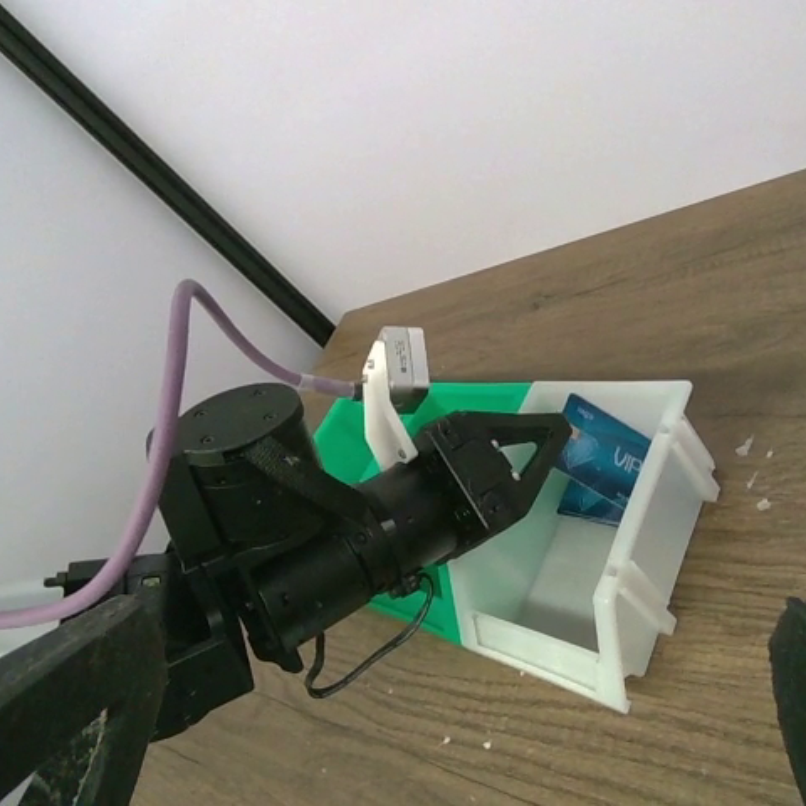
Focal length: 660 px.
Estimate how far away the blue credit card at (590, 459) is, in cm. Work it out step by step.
Real size ≈ 4.8 cm
Opposite edges: (577, 483), (615, 419)
Apparent size = √((615 - 577)² + (483 - 419)²) = 74 px
Depth = focal length × real size / apparent size = 660 × 4.8 / 74 = 42.8 cm
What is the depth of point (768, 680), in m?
0.334
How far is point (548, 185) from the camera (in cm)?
66.7
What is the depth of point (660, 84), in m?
0.545
